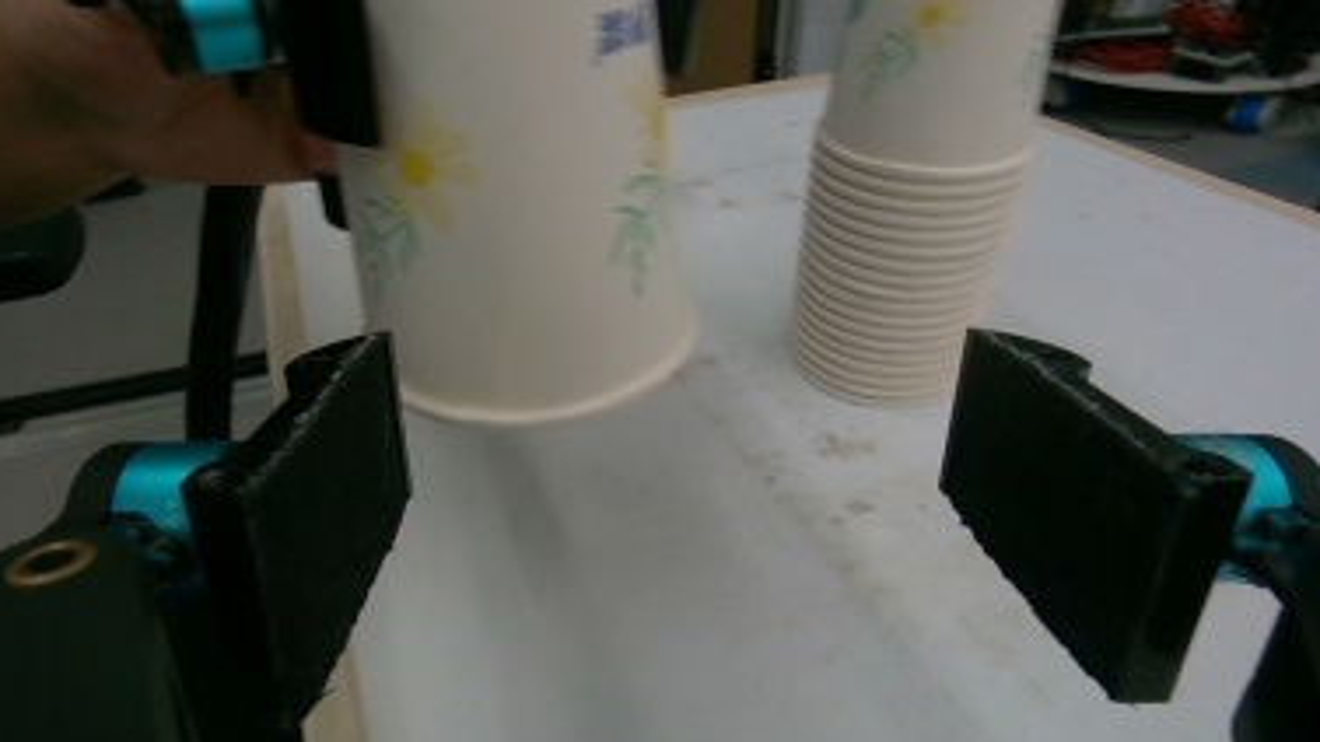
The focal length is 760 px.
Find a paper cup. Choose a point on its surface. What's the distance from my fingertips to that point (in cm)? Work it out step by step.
Where the fingertips would meet: at (675, 463), depth ≈ 11.2 cm
Paper cup: at (526, 292), depth ≈ 12.1 cm
Forward = object depth - fingertip depth = 12.1 - 11.2 = 0.9 cm
Right of the fingertips ≈ -2.3 cm
Down from the fingertips ≈ -2.7 cm
Distance = √(forward² + right² + down²) = √(0.9² + (-2.3)² + (-2.7)²) = 3.7 cm
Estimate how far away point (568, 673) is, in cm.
20.7
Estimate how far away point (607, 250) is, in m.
0.122
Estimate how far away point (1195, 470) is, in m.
0.072
